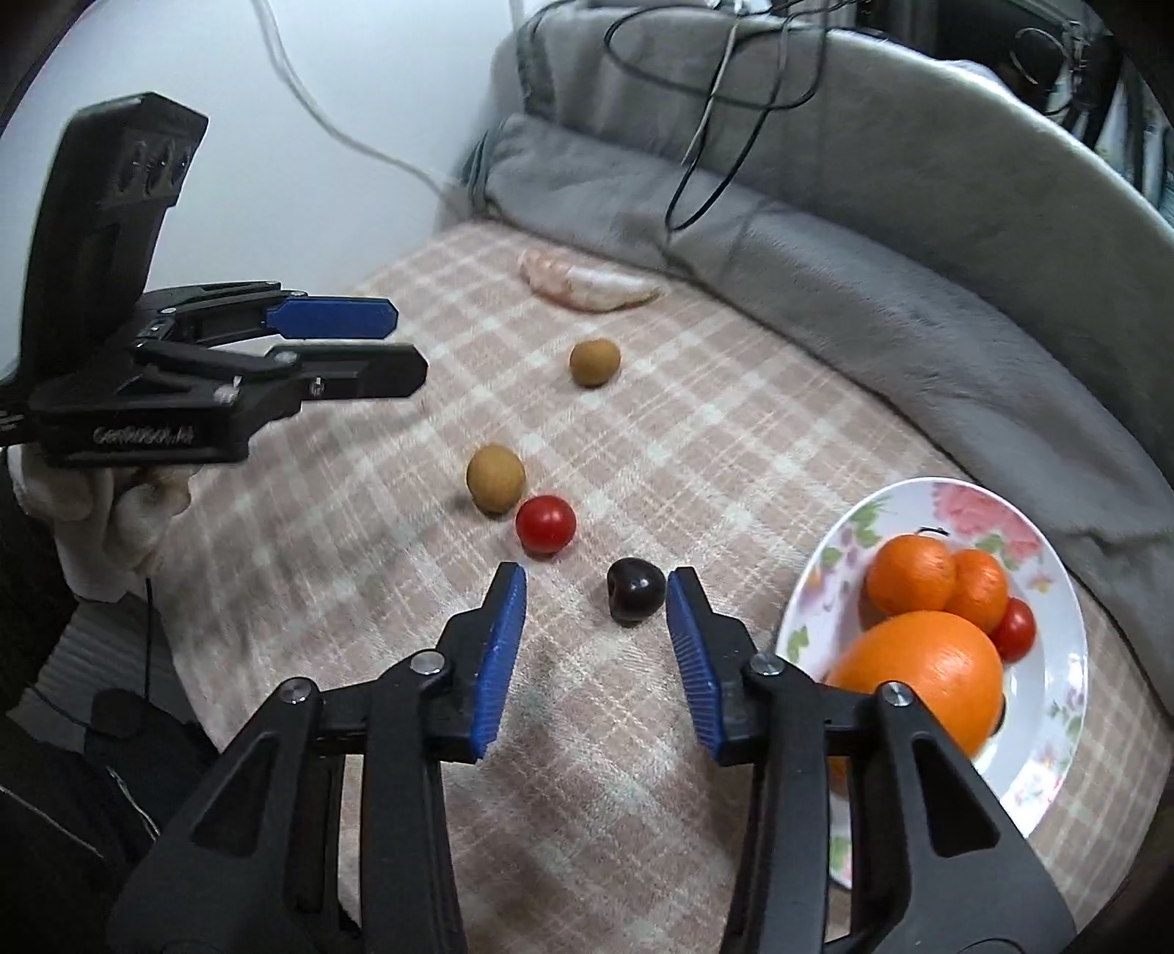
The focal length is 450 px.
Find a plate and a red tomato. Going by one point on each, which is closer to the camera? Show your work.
Plate: pixel (931, 505), depth ≈ 15.8 cm
Red tomato: pixel (544, 521), depth ≈ 17.9 cm
Depths: 15.8 < 17.9
Closer to the camera: plate
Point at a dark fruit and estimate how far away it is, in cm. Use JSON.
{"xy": [637, 588], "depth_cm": 16.3}
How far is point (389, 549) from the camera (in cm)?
19.3
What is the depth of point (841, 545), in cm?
15.1
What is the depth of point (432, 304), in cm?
30.4
